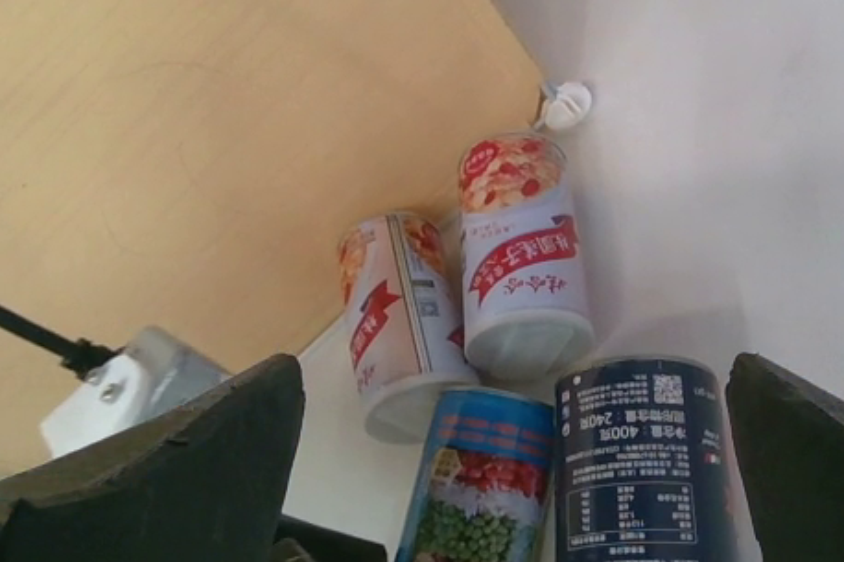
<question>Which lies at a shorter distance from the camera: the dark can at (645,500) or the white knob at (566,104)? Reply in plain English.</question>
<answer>Of the two, the dark can at (645,500) and the white knob at (566,104), the one nearest the camera is the dark can.</answer>
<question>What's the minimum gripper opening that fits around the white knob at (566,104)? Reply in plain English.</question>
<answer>The white knob at (566,104) is roughly 0.029 metres across.</answer>
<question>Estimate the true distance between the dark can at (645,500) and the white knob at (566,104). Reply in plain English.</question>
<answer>A straight line from the dark can at (645,500) to the white knob at (566,104) would be 0.273 metres long.</answer>
